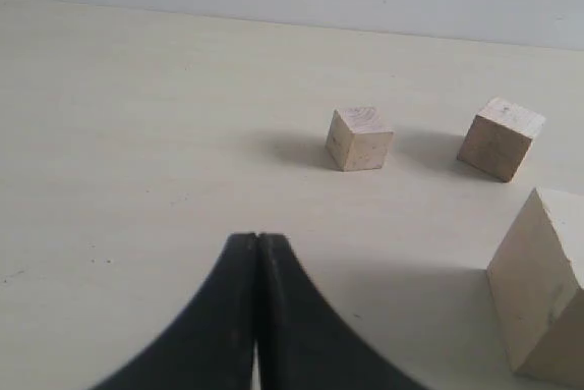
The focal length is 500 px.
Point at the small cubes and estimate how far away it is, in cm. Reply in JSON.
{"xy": [359, 140], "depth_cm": 41.1}
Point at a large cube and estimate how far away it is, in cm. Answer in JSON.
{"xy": [542, 287], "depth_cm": 28.0}
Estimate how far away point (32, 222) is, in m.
0.342
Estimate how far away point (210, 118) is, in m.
0.470
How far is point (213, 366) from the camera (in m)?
0.066
